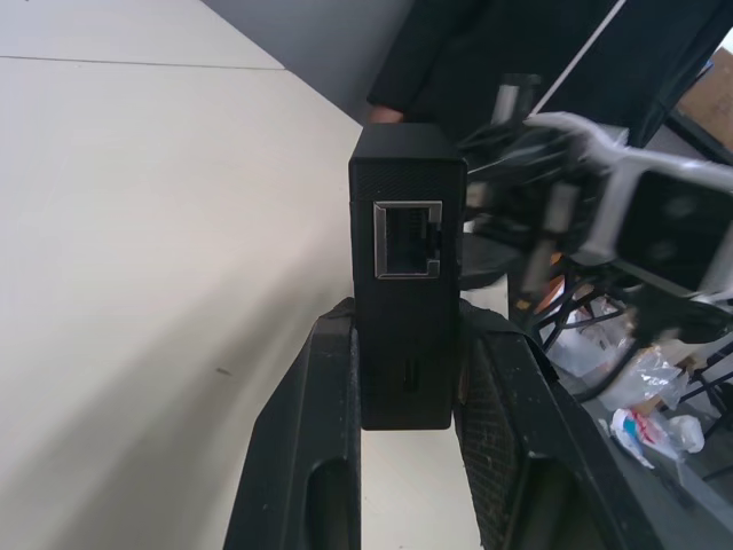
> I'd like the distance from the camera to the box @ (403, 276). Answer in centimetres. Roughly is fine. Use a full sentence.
From where the picture was taken, the box @ (403, 276) is about 9 centimetres away.
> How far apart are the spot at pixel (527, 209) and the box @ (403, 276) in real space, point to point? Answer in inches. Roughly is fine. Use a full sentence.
From the spot at pixel (527, 209) to the box @ (403, 276) it is 5 inches.
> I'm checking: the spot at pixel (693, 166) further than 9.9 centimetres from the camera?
yes
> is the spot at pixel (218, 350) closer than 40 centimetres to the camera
yes
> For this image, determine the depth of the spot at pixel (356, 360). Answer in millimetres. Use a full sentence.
The range from the camera to the spot at pixel (356, 360) is 79 millimetres.
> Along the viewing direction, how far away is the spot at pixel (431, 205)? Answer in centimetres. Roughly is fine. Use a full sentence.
Seen from the camera, the spot at pixel (431, 205) lies at a depth of 8 centimetres.
